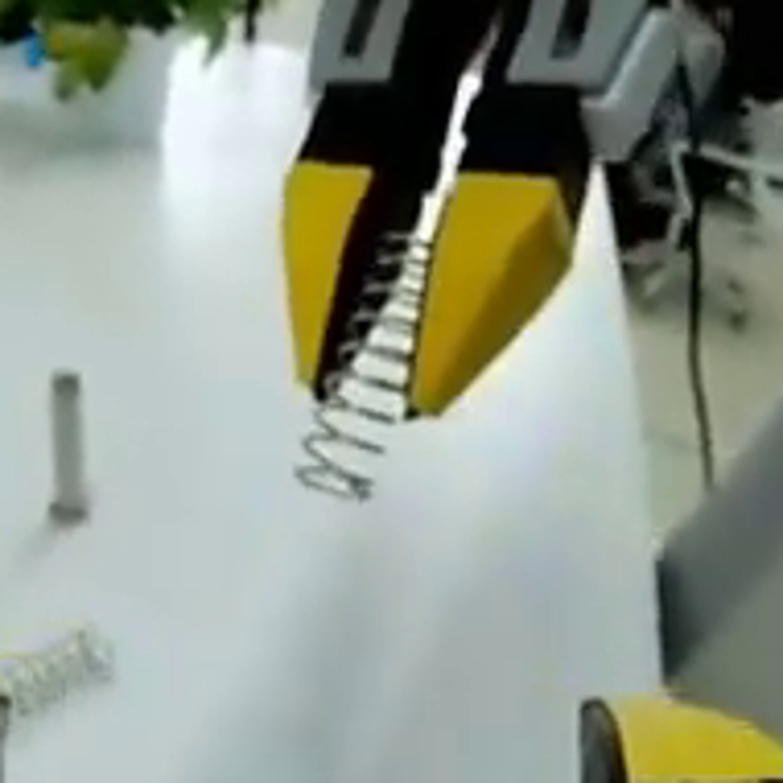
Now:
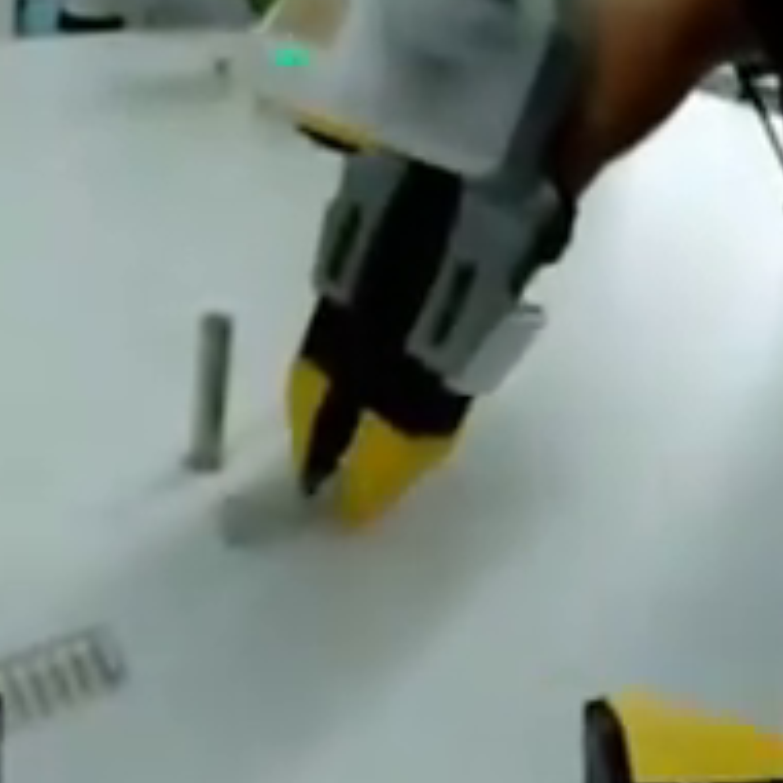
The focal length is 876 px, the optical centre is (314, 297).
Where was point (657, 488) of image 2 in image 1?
[454, 573]
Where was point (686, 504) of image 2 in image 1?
[489, 588]
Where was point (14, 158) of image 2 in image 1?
out of view
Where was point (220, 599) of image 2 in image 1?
out of view
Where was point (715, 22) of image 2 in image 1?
moved
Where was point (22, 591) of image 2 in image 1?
out of view
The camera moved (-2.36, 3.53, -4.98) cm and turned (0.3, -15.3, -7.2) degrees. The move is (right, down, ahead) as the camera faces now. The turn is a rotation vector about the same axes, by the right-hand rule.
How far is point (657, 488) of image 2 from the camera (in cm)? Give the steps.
Match in image 1: (454, 573)
Lens distortion: too large to triangulate
Depth ≈ 33.3 cm
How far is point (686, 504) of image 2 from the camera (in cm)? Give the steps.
Match in image 1: (489, 588)
Lens distortion: too large to triangulate
Depth ≈ 32.5 cm
